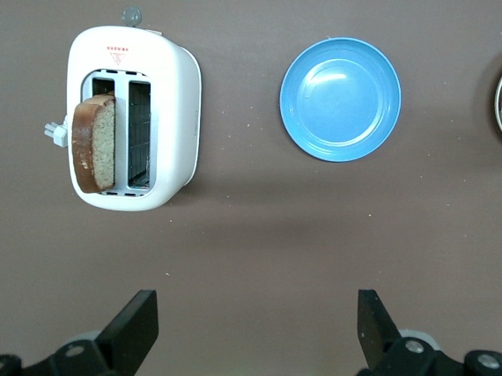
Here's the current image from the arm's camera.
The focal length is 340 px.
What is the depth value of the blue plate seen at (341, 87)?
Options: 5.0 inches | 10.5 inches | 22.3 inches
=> 22.3 inches
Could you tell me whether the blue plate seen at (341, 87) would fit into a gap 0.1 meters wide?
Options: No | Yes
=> No
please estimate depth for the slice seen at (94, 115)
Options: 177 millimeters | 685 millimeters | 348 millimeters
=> 348 millimeters
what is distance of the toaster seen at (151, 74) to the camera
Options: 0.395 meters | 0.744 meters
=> 0.395 meters
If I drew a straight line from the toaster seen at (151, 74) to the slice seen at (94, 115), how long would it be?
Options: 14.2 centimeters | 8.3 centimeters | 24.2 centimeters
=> 8.3 centimeters
